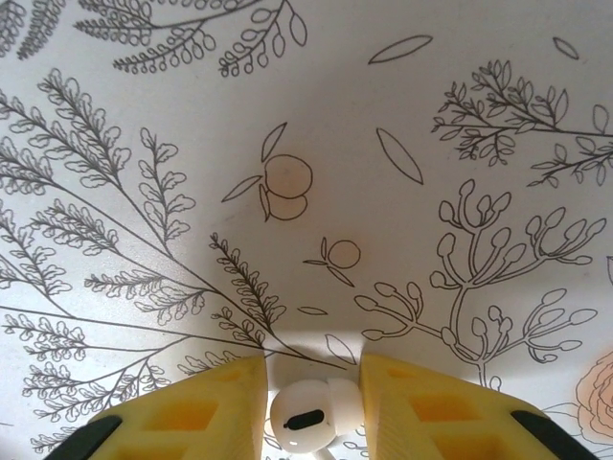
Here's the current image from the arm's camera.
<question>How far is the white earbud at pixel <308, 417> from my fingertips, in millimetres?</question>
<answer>11 millimetres</answer>
